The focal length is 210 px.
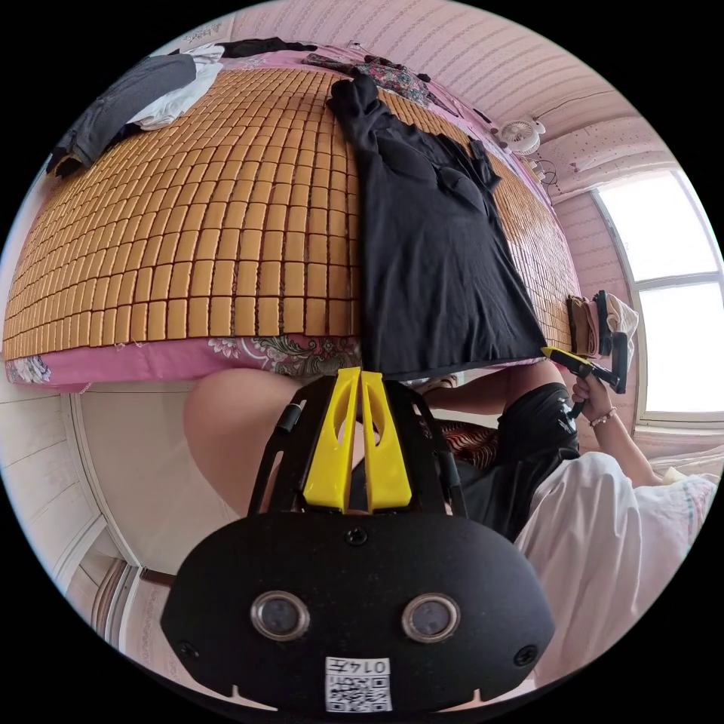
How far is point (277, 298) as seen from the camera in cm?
19.8

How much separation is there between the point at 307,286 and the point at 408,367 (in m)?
0.150

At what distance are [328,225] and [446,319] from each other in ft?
0.657

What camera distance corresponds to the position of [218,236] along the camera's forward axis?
0.555 feet

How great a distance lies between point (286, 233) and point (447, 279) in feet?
0.755

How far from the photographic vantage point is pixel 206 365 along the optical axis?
0.190 meters

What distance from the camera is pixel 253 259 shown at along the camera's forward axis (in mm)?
187

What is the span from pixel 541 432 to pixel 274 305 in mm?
535

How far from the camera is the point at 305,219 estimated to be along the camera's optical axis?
209 millimetres

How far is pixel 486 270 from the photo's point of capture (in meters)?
0.342

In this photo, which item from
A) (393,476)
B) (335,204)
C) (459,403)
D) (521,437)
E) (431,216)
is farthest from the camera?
(459,403)

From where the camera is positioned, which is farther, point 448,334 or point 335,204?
point 448,334

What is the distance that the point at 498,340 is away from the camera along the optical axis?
0.343m

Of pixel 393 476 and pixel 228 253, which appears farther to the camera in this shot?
pixel 228 253

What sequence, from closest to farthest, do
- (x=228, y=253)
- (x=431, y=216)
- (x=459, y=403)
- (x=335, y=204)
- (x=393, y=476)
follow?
(x=393, y=476) < (x=228, y=253) < (x=335, y=204) < (x=431, y=216) < (x=459, y=403)

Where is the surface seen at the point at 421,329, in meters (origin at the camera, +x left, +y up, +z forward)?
(-0.072, 0.051, 0.267)

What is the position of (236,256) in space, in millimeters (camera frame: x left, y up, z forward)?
(136, 117, 180)

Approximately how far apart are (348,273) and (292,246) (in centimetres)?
7.1

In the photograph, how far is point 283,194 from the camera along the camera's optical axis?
0.197 meters

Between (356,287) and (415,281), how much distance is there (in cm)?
8.6

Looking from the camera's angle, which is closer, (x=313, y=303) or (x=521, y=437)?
(x=313, y=303)

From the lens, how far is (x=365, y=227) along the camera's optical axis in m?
0.231

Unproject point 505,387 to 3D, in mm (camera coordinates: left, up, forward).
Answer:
(-413, -55, 547)
